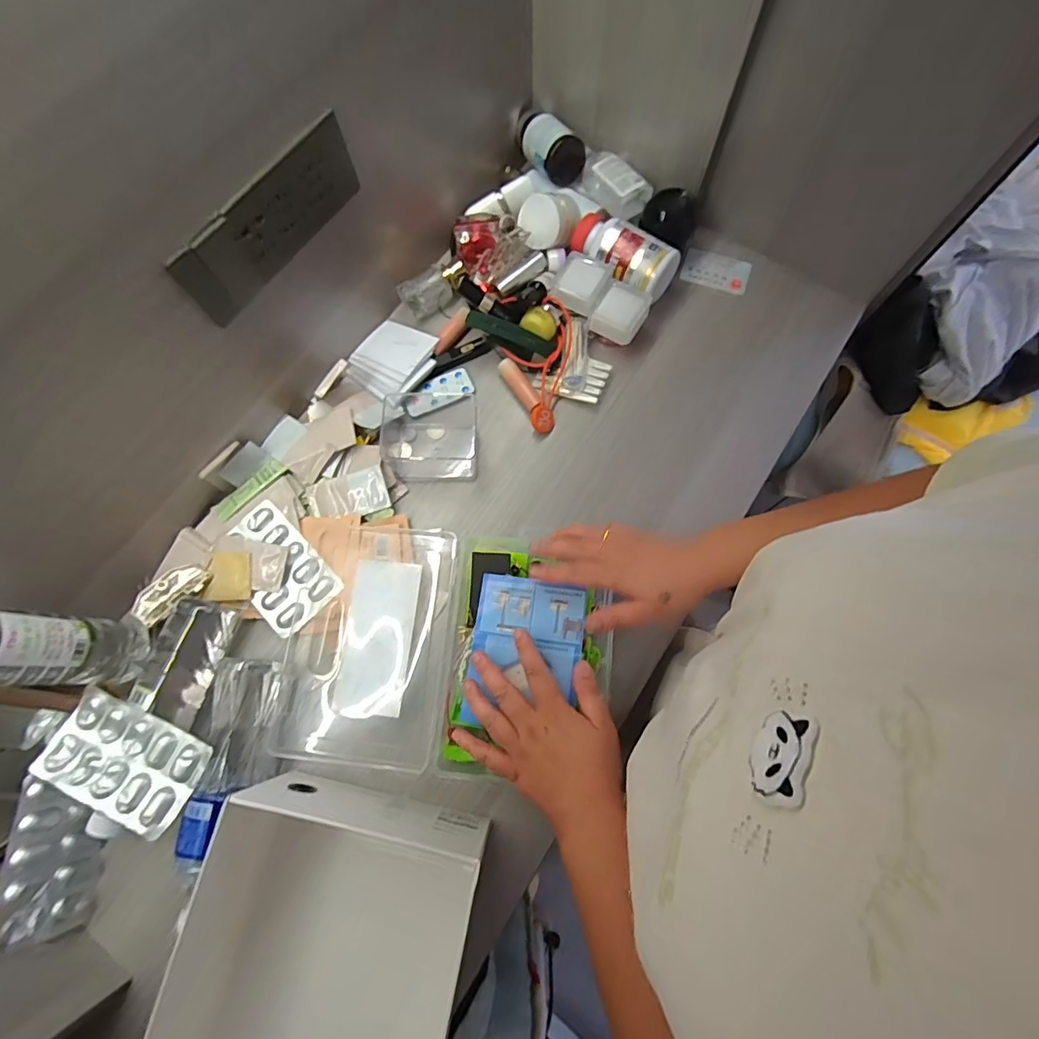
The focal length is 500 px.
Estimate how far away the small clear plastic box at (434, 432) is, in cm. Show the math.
Opposite edges: (379, 440), (478, 440)
Real span ≈ 11.6 cm
Span in pixels = 478 − 379 = 99 px
Depth = focal length × real span ÷ span in pixels = 500 × 11.6 ÷ 99 = 58.6 cm
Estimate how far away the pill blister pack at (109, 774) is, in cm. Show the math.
Opposite edges: (60, 725), (190, 797)
Real span ≈ 13.3 cm
Span in pixels = √((190 − 60)² + (797 − 725)²) = 149 px
Depth = focal length × real span ÷ span in pixels = 500 × 13.3 ÷ 149 = 44.6 cm
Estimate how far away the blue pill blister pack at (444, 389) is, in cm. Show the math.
Opposite edges: (404, 407), (472, 380)
Real span ≈ 8.8 cm
Span in pixels = √((472 − 404)² + (407 − 380)²) = 73 px
Depth = focal length × real span ÷ span in pixels = 500 × 8.8 ÷ 73 = 60.3 cm
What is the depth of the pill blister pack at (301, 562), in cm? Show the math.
Opposite edges: (238, 521), (316, 616)
Real span ≈ 13.2 cm
Span in pixels = √((316 − 238)² + (616 − 521)²) = 123 px
Depth = focal length × real span ÷ span in pixels = 500 × 13.2 ÷ 123 = 53.7 cm
